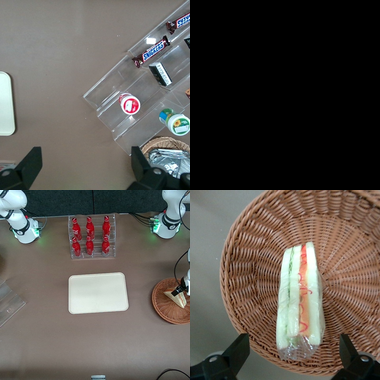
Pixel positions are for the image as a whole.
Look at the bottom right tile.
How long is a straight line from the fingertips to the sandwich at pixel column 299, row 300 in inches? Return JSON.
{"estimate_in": 1.5}
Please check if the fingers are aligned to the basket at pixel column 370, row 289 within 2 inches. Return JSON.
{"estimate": false}
